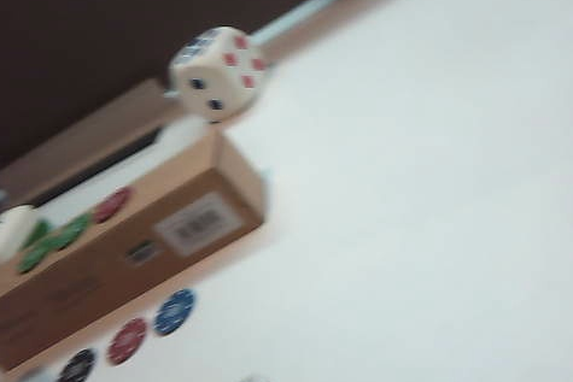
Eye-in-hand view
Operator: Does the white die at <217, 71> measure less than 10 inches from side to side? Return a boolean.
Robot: true
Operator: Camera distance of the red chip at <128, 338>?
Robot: I'd estimate 0.428 metres.
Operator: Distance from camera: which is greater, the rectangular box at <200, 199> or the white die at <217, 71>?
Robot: That would be the white die.
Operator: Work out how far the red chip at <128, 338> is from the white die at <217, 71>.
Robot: That's roughly 0.303 metres.
